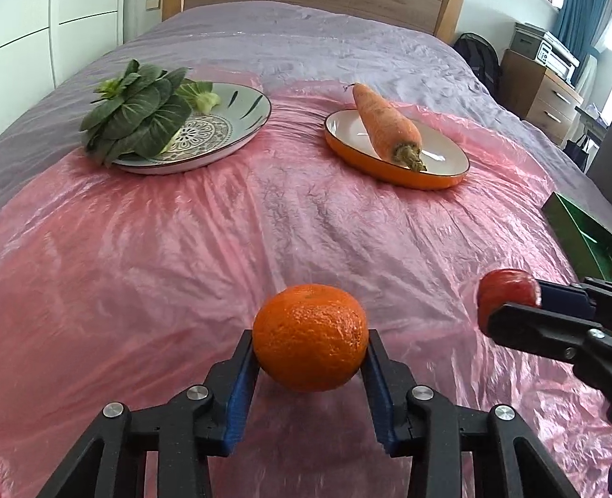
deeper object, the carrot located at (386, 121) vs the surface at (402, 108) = The surface at (402, 108)
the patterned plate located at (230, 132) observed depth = 11.2 inches
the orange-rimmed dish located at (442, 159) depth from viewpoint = 11.7 inches
